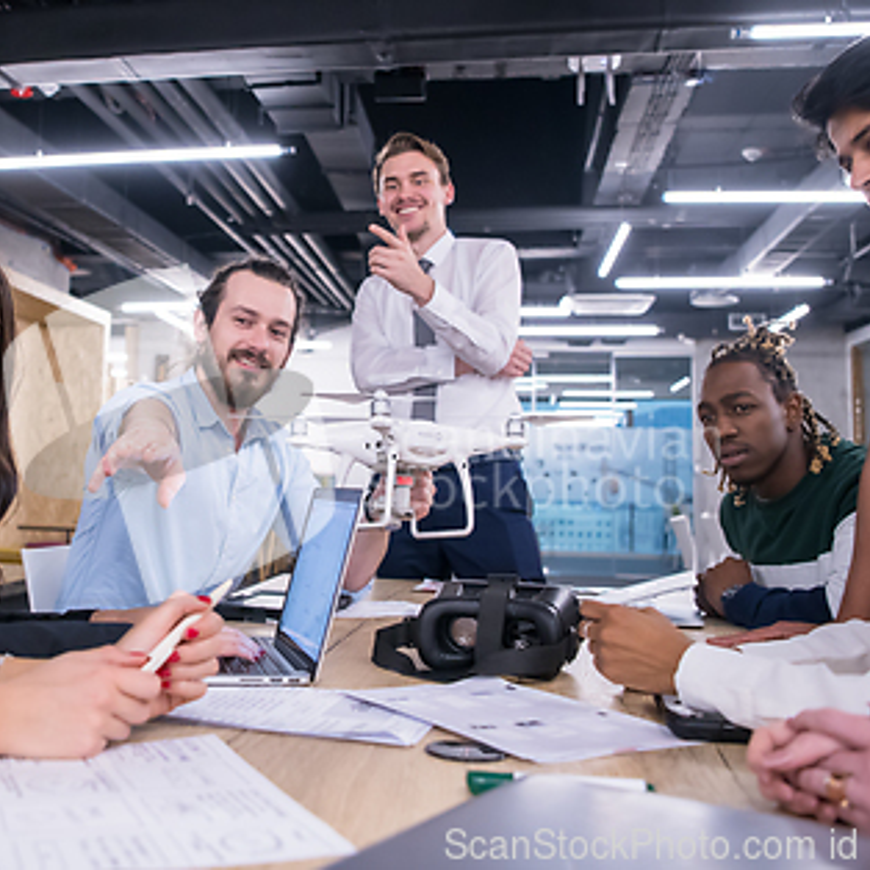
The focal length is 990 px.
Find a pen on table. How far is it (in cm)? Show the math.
Position in the image: (497, 779)
Opposite edges: (469, 779), (652, 785)
Size in pixels = sqrt((652 - 469)^2 + (785 - 779)^2) = 183 px
Real size ≈ 12.6 cm
Distance from the camera = focal length * real size / size in pixels = 990 * 12.6 / 183 = 68.2 cm
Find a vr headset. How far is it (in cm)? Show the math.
Position in the image: (486, 630)
Opposite edges: (375, 646), (577, 619)
Size in pixels = sqrt((577 - 375)^2 + (646 - 619)^2) = 204 px
Real size ≈ 21.6 cm
Distance from the camera = focal length * real size / size in pixels = 990 * 21.6 / 204 = 104.8 cm
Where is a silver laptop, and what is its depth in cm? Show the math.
Position in the image: (306, 597)
Opposite edges: (267, 682), (353, 491)
Size in pixels = sqrt((353 - 267)^2 + (682 - 491)^2) = 209 px
Real size ≈ 23.3 cm
Distance from the camera = focal length * real size / size in pixels = 990 * 23.3 / 209 = 110.4 cm
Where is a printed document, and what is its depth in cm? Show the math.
Position in the image: (525, 718)
Opposite edges: (353, 691), (688, 743)
Size in pixels = sqrt((688 - 353)^2 + (743 - 691)^2) = 339 px
Real size ≈ 29.0 cm
Distance from the camera = focal length * real size / size in pixels = 990 * 29.0 / 339 = 84.7 cm
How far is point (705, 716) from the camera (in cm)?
83.1
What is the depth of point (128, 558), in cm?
168.1
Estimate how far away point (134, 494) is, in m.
1.67
